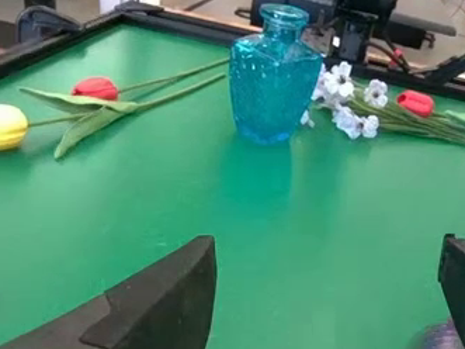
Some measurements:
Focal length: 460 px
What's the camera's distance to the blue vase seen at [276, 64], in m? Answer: approximately 0.408 m
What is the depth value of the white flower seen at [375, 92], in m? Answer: approximately 0.554 m
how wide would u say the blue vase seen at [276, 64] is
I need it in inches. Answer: approximately 3.3 in
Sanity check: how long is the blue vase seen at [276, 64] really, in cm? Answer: approximately 13.2 cm
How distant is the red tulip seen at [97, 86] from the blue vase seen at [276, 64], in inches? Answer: approximately 7.0 in
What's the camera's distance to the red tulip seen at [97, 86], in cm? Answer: approximately 44.1 cm
